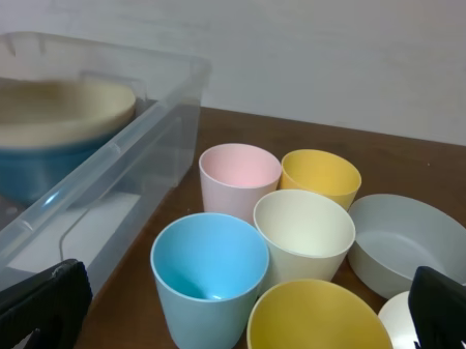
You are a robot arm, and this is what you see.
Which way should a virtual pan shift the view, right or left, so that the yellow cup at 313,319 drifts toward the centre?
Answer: right
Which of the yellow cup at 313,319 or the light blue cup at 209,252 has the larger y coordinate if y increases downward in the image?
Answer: the yellow cup
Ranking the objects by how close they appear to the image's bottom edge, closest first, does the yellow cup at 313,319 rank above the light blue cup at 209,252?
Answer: yes
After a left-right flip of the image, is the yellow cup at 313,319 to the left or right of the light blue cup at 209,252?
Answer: left
